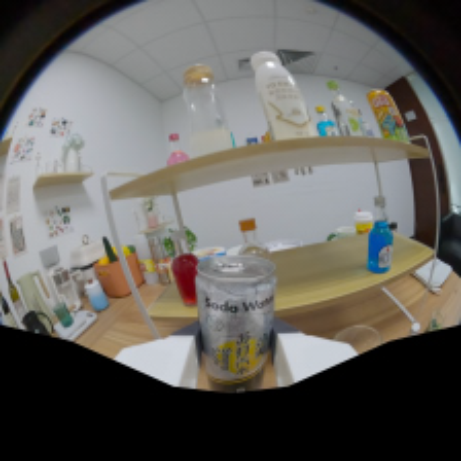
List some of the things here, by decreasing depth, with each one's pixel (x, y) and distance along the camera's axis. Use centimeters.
orange basket: [112, 278], 57.0 cm
light blue bottle: [93, 289], 48.4 cm
pink bottle: [178, 155], 28.6 cm
blue bottle: [326, 126], 23.0 cm
red bottle: [184, 268], 20.8 cm
glass bottle with cork: [252, 245], 19.6 cm
blue bottle: [379, 237], 16.5 cm
glass bottle with cork: [208, 130], 16.4 cm
white milk bottle: [280, 97], 14.3 cm

